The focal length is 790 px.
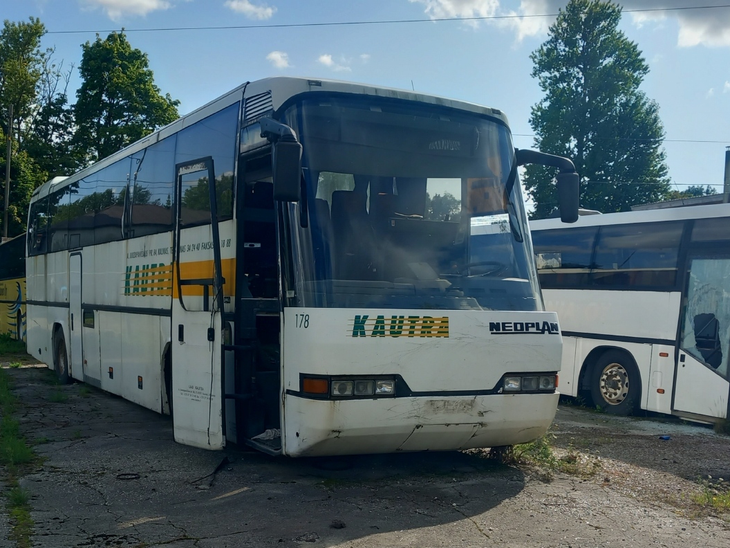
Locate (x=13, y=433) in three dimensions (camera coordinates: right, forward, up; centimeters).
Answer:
(-404, 908, -183)

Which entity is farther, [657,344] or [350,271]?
[657,344]

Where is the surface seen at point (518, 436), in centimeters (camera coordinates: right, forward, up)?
(134, 692, -141)

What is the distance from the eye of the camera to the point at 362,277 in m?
6.43

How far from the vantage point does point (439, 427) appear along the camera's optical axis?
6.48 meters

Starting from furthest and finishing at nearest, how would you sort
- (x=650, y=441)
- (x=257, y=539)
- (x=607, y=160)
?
(x=607, y=160)
(x=650, y=441)
(x=257, y=539)

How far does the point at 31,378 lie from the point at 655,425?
443 inches

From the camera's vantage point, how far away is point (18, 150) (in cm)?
4245

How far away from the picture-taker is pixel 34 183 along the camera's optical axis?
40.8m

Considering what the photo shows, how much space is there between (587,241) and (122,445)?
804 cm

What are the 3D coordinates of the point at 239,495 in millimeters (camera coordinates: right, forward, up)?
(-1024, 6457, -1803)

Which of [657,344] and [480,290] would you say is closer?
[480,290]

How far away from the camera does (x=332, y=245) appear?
643 centimetres

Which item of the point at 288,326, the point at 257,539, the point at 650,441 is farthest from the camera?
the point at 650,441

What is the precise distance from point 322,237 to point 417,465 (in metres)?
2.49

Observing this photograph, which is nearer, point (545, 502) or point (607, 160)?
point (545, 502)

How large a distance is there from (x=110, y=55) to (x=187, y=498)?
37786 millimetres

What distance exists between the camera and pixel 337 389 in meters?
6.09

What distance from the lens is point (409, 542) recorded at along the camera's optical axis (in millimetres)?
5283

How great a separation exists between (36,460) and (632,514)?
5525mm

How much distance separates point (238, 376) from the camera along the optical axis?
724cm

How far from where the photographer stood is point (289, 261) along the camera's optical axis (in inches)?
251

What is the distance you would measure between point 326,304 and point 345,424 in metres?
0.94
